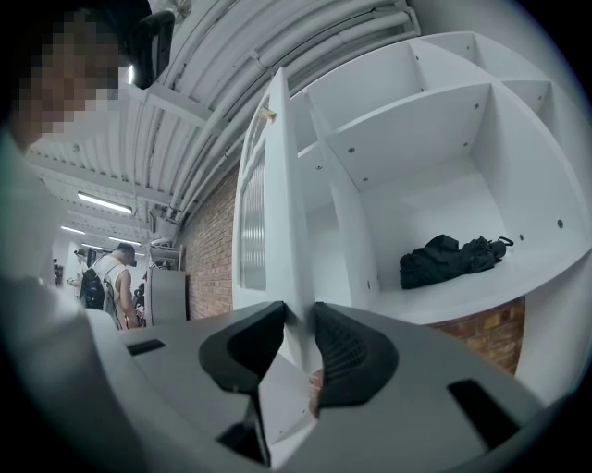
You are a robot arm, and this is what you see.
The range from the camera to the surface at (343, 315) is eight centimetres.
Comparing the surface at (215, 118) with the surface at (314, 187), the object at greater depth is the surface at (215, 118).
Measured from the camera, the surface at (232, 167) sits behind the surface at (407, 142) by one hundred seventeen centimetres.
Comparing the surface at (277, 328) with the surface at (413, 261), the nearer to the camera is the surface at (277, 328).
